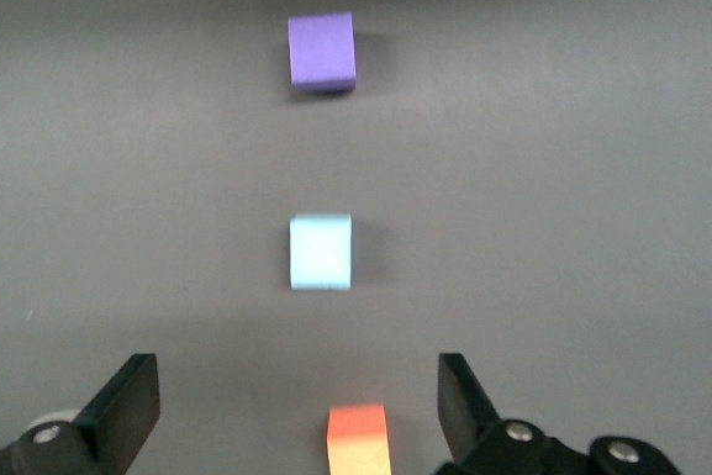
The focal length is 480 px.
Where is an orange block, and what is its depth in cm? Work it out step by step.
Position in the image: (359, 447)
Edges: (327, 455), (388, 448)
Size in the image = sqrt((388 - 327)^2 + (455 - 448)^2) = 61 px
Real size ≈ 6.2 cm
Distance from the camera = focal length * real size / size in the image = 480 * 6.2 / 61 = 48.8 cm
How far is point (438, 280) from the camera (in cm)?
51.7
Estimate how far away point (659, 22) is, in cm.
48.1
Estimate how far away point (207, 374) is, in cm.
54.5
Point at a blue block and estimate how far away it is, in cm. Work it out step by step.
Position in the image: (320, 251)
Edges: (290, 252), (351, 252)
Size in the image = 351 - 290 = 61 px
Real size ≈ 6.1 cm
Distance from the camera = focal length * real size / size in the image = 480 * 6.1 / 61 = 48.0 cm
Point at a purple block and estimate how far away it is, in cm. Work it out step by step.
Position in the image: (322, 51)
Edges: (319, 15), (324, 93)
Size in the image = sqrt((324 - 319)^2 + (93 - 15)^2) = 78 px
Real size ≈ 7.6 cm
Distance from the camera = focal length * real size / size in the image = 480 * 7.6 / 78 = 46.8 cm
